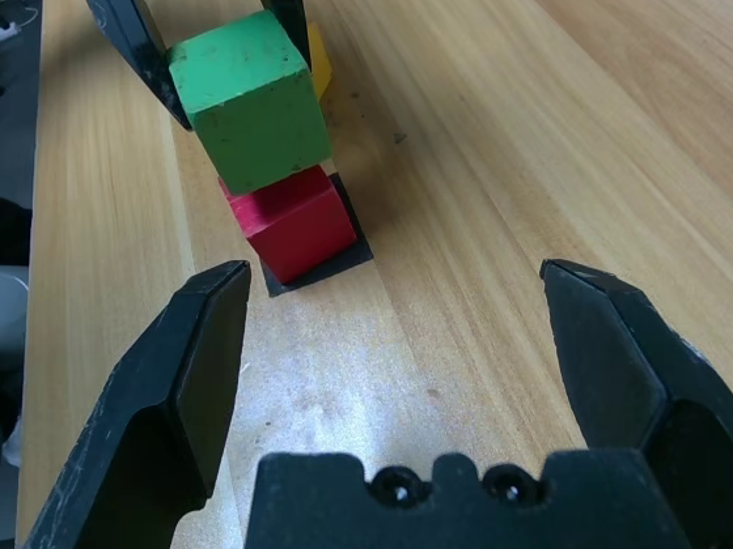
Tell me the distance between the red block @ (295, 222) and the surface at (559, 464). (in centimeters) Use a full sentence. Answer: The actual distance between the red block @ (295, 222) and the surface at (559, 464) is close to 16.1 cm.
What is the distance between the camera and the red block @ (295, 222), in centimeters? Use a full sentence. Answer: The distance between the lens and the red block @ (295, 222) is 20.9 cm.
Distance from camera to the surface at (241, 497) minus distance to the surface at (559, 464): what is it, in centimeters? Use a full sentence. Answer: The depth offset of the surface at (241, 497) relative to the surface at (559, 464) is 12.7 cm.
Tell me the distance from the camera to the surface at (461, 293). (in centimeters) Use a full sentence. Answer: From the look of it, the surface at (461, 293) is 21.3 cm from the camera.
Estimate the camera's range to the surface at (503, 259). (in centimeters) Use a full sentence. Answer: In this image, the depth of the surface at (503, 259) is roughly 21.7 cm.
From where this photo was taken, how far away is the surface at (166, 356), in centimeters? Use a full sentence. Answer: The surface at (166, 356) has a depth from the camera of 8.5 cm.
